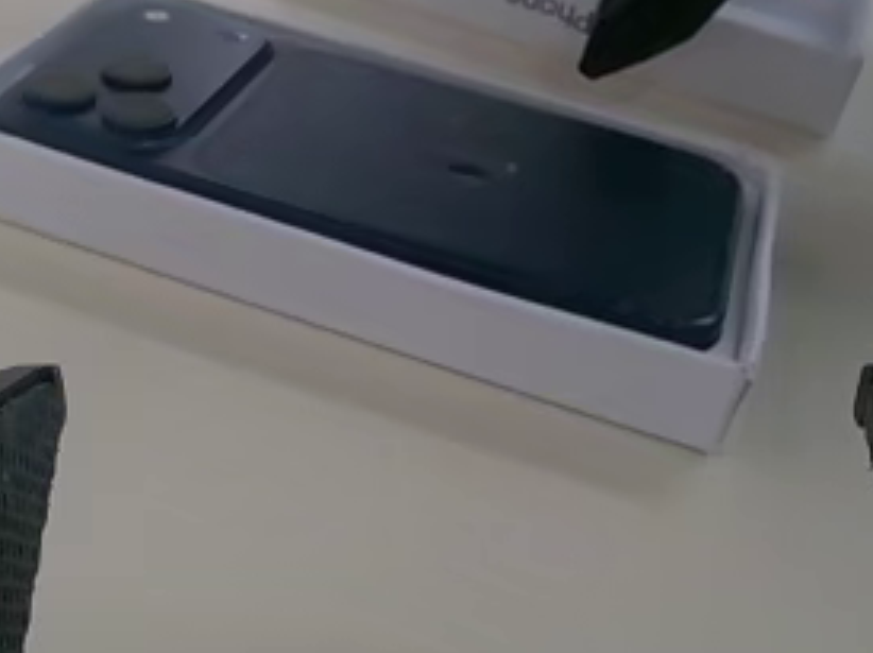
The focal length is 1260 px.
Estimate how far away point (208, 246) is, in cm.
25.3
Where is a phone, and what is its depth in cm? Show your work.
Pixel: (508, 195)
Endpoints: (33, 51), (738, 265)
Size in the image = √((738 − 33)² + (265 − 51)²) = 737 px
Real size ≈ 16.3 cm
Depth = focal length × real size ÷ size in the image = 1260 × 16.3 ÷ 737 = 27.9 cm
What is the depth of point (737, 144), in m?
0.355
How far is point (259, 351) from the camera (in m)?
0.245
